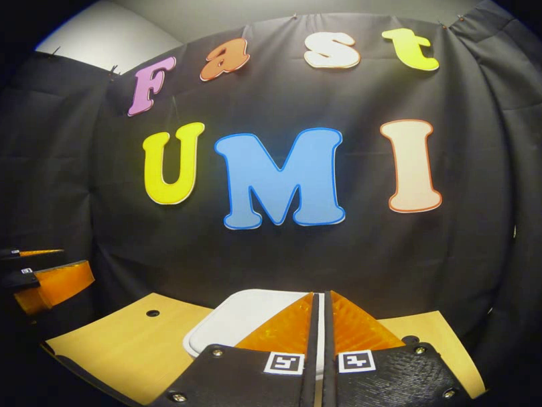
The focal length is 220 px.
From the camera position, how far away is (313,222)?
65.0cm

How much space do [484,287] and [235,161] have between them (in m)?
1.14

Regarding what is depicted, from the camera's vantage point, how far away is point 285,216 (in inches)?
26.31

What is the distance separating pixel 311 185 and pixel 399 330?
25.79 inches

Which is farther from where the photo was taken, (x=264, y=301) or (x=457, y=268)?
(x=457, y=268)

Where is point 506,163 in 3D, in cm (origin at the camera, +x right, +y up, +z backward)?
(91.6, 18.9, -45.3)

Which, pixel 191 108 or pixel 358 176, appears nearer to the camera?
pixel 358 176

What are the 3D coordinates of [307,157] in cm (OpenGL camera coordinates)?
(10.7, 15.6, -63.2)

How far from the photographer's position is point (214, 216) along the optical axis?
28.99 inches

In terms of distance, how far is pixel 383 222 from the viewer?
0.61 metres

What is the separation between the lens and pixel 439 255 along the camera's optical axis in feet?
1.87

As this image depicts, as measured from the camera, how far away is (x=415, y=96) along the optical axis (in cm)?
53.6

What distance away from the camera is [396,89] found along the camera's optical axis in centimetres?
54.7

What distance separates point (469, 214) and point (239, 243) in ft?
2.74

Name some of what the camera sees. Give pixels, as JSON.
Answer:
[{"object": "tabletop", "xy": [118, 352]}]

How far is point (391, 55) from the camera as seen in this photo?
53.1cm

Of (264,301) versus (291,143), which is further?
(291,143)

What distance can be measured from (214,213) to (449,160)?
2.780 ft
